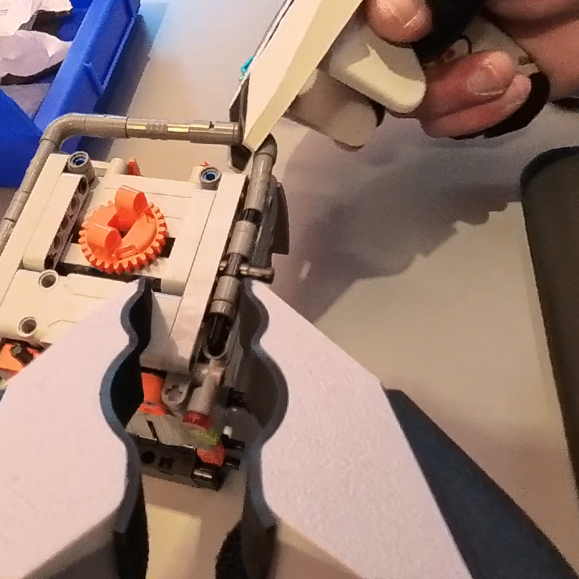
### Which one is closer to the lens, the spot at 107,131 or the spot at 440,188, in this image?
Pretty sure it's the spot at 107,131.

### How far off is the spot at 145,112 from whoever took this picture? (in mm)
Somewhere near 347mm.

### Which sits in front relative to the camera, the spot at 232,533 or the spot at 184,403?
The spot at 184,403 is closer to the camera.

